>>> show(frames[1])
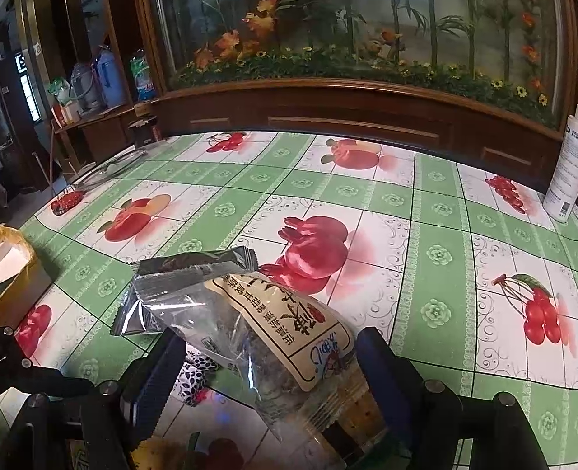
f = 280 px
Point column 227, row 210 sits 0.27 meters from the camera.
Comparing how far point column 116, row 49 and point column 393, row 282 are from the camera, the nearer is point column 393, row 282.
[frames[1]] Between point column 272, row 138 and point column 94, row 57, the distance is 1.74 meters.
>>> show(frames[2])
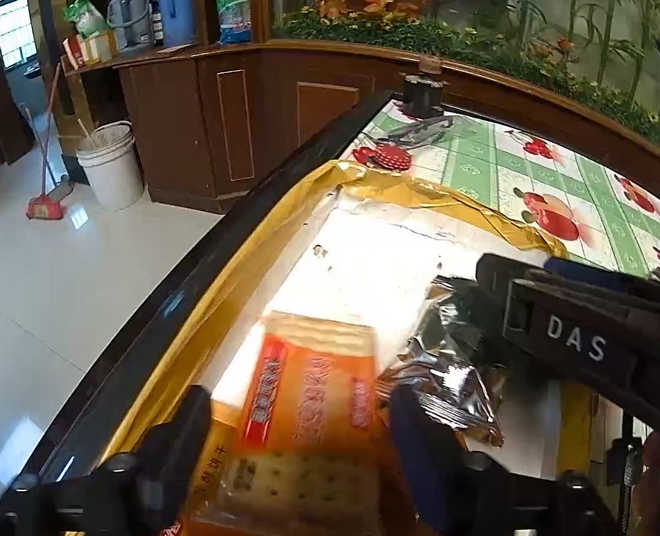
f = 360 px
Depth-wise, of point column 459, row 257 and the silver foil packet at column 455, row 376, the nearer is the silver foil packet at column 455, row 376.
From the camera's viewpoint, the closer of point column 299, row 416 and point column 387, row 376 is point column 299, row 416.
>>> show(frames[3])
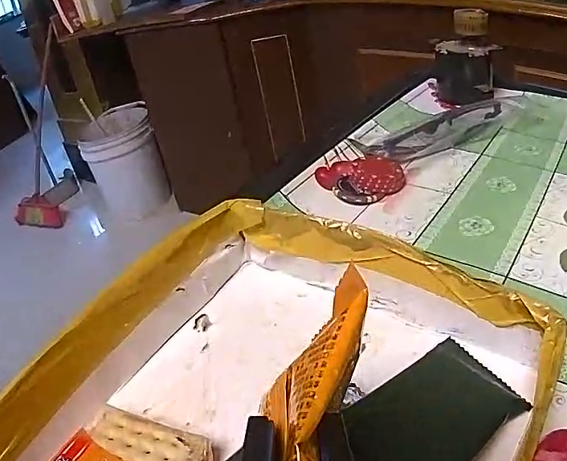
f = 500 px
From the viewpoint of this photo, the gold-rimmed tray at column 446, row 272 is 0.21 meters away.
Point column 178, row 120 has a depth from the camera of 1.56 meters.
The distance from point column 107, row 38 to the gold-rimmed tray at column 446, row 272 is 1.89 meters.
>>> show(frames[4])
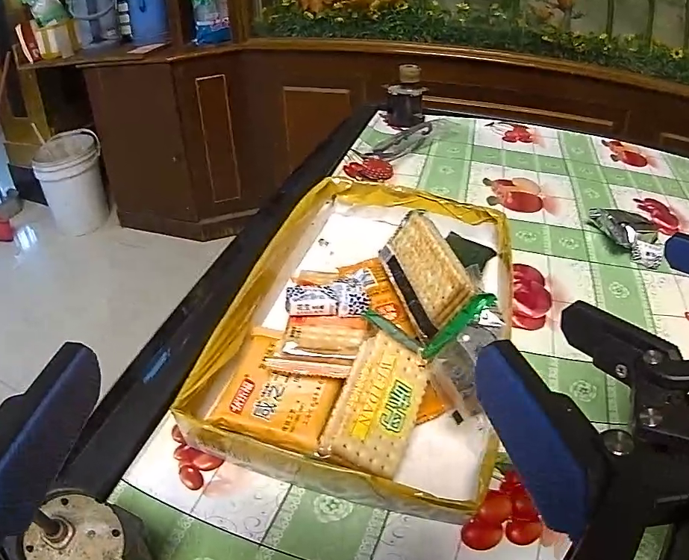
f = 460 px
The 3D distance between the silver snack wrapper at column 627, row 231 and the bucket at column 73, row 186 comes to 1.85 meters.
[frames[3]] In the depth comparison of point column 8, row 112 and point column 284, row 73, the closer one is point column 284, row 73.
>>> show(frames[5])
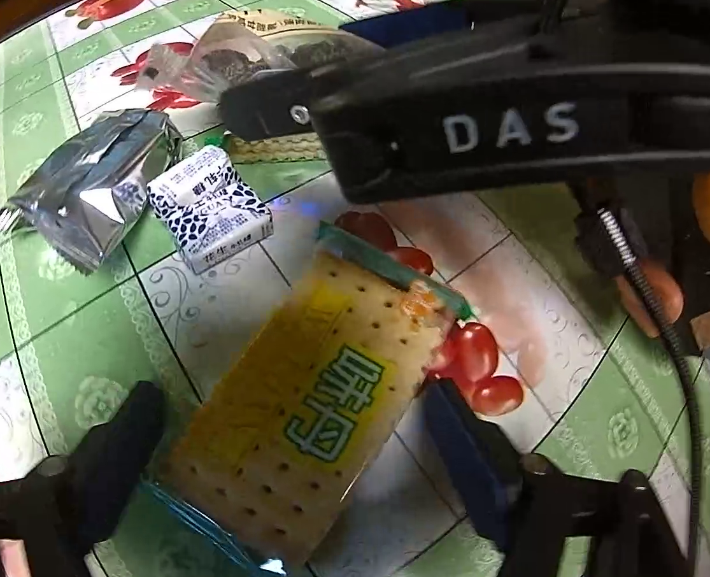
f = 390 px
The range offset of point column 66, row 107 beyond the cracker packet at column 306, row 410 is 0.07 meters.
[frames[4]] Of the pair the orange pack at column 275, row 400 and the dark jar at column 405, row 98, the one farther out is the dark jar.
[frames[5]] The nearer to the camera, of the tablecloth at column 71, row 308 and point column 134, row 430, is point column 134, row 430.
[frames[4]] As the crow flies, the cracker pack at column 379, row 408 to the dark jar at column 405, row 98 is 0.54 meters.
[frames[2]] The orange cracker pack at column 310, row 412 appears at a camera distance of 0.13 meters.
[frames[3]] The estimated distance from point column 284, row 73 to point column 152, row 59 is 0.43 meters.
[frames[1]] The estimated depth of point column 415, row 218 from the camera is 0.24 meters.
